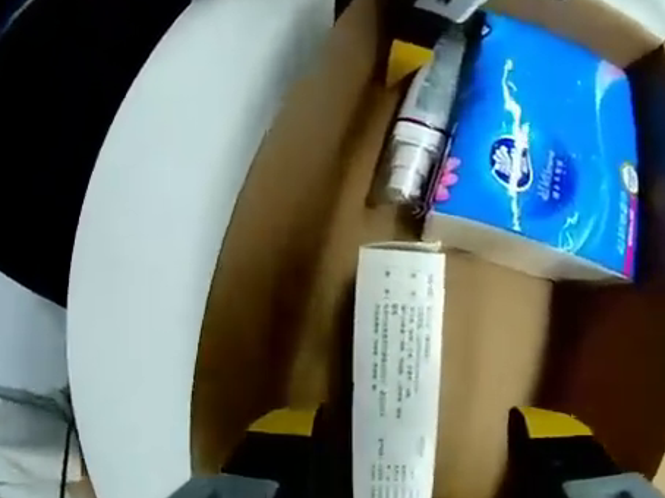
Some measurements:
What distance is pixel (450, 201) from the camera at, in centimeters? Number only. 10.4
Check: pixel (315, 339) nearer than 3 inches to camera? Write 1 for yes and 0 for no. 0
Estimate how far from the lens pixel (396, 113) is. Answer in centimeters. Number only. 17.2
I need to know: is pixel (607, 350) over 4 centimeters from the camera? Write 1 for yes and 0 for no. 1
